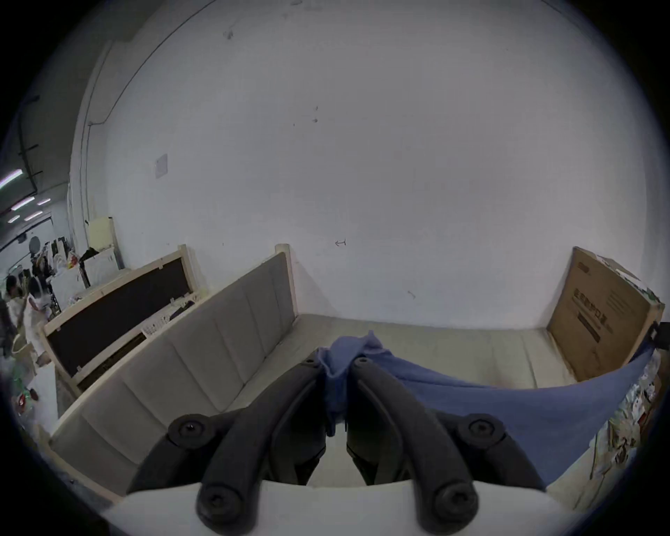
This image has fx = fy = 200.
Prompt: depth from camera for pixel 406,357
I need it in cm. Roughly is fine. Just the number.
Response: 72

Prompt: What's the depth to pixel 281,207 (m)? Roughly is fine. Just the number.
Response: 0.87

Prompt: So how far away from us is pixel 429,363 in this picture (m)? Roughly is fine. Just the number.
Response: 0.67

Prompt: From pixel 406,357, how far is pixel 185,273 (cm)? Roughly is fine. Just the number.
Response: 146

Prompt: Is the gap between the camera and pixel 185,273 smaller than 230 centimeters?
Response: yes

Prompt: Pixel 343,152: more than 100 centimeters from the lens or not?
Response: no

